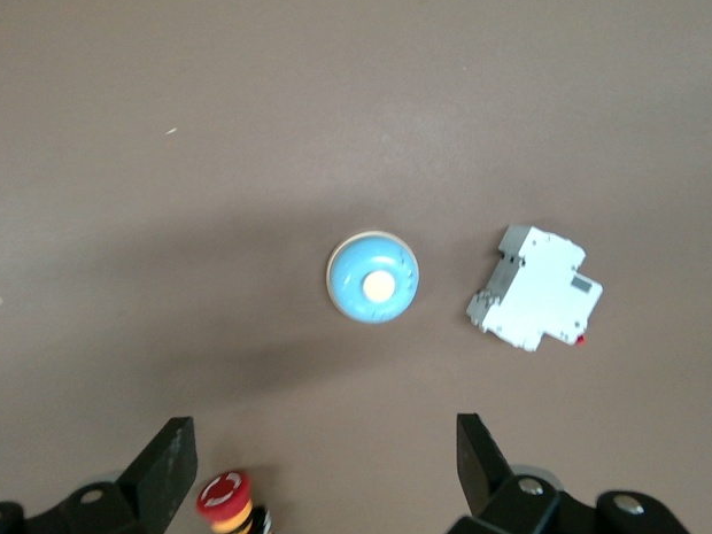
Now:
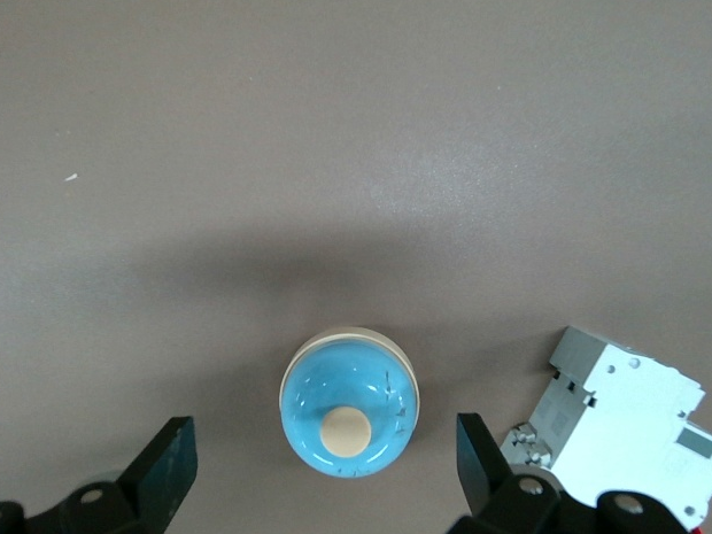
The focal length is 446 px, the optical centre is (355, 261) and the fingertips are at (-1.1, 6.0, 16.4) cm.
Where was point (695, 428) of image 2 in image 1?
[580, 276]
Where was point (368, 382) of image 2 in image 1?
[388, 257]
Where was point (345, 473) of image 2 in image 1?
[376, 316]
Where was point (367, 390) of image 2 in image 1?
[389, 261]
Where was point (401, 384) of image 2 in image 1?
[408, 259]
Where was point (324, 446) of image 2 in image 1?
[365, 298]
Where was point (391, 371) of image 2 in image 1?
[401, 251]
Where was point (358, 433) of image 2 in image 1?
[387, 285]
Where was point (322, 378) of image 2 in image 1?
[357, 260]
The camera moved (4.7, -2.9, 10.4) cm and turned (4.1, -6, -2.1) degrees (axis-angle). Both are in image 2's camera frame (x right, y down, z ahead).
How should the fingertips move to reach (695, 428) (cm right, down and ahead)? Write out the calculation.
Same point in image 1: (580, 276)
Lens distortion: small
Corrected for the turn = (580, 276) rotated by (-4.1, 6, 2.1) degrees = (642, 320)
Disparity in y = 320 - 428 = -108 px
Pixels from centre = 320 - 261 = 59 px
Depth = (focal length * move down - pixels from centre * move ahead) / disparity = (446 * (-2.9) - 59 * 10.4) / (-108) = (-1293.4 - 613.6) / (-108) = -1907 / (-108) = 17.7 cm
Right of the camera ≈ 13.7 cm
Down from the camera ≈ 6.7 cm
Offset = (right, down, depth) - fingertips = (13.7, 6.7, 17.7) - (-1.1, 6.0, 16.4) = (14.8, 0.7, 1.3) cm
Is that point where the fingertips would close? no
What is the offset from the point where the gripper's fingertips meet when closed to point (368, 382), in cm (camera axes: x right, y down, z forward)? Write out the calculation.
Same point in image 1: (388, 257)
Lens distortion: small
Corrected for the turn = (388, 257) rotated by (-4.1, 6, 2.1) degrees = (435, 291)
Disparity in y = 291 - 382 = -91 px
Pixels from centre = 291 - 261 = 30 px
Depth = (focal length * move down - pixels from centre * move ahead) / disparity = (446 * (-2.9) - 30 * 10.4) / (-91) = (-1293.4 - 312) / (-91) = -1605.4 / (-91) = 17.6 cm
Right of the camera = (x - centre x) * depth / focal length = (368 - 355) * 17.6 / 446 = 0.5 cm
Down from the camera = (y - centre y) * depth / focal length = (382 - 261) * 17.6 / 446 = 4.8 cm
Offset = (right, down, depth) - fingertips = (0.5, 4.8, 17.6) - (-1.1, 6.0, 16.4) = (1.6, -1.2, 1.2) cm
Is that point where the fingertips would close? maybe
